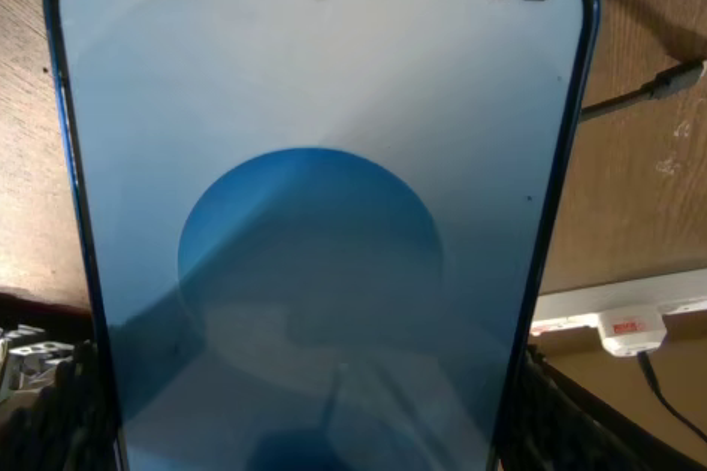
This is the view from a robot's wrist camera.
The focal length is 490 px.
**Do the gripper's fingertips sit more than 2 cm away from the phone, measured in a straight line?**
yes

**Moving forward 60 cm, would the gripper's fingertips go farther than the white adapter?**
yes

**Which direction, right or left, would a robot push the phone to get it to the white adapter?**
right

